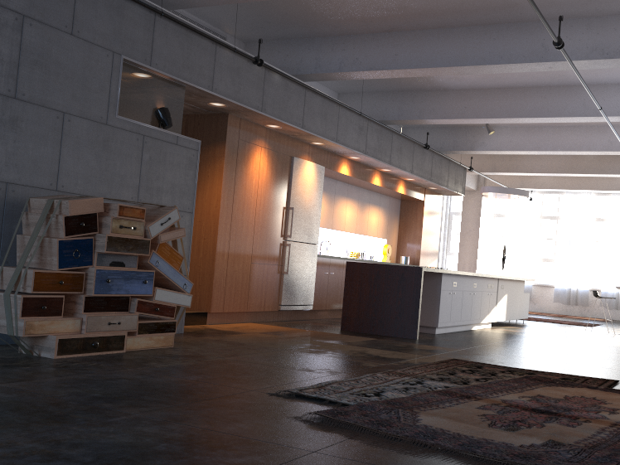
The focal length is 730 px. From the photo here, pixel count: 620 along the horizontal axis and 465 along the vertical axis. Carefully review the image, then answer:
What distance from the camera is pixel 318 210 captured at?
37.9ft

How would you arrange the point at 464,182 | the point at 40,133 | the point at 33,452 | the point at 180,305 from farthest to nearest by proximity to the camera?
1. the point at 464,182
2. the point at 180,305
3. the point at 40,133
4. the point at 33,452

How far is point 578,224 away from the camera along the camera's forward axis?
855 inches

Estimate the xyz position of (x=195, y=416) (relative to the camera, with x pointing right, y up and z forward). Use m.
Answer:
(-0.61, -0.99, 3.99)

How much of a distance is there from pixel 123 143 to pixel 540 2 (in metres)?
4.71

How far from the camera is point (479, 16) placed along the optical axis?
340 inches

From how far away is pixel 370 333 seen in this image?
9.93m

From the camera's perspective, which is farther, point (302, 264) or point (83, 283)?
point (302, 264)

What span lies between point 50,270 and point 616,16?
6.52 meters

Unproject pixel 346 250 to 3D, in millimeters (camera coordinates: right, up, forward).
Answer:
(723, -356, 14282)

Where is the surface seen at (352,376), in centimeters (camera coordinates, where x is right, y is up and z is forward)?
(34, -116, 586)

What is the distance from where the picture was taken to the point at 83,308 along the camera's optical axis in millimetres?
6061

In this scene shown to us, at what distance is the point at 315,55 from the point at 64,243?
17.3 ft

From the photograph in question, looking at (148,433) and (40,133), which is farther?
(40,133)

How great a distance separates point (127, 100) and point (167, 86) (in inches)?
24.2

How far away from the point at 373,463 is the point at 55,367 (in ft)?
9.48

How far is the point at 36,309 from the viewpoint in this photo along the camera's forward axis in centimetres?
568

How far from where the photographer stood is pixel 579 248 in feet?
71.0

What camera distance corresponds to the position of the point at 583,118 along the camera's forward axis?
11108 millimetres

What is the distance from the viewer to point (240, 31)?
33.3 feet

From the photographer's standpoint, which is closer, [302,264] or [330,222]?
[302,264]

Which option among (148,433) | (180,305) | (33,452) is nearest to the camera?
(33,452)

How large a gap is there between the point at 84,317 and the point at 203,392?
1.75 metres
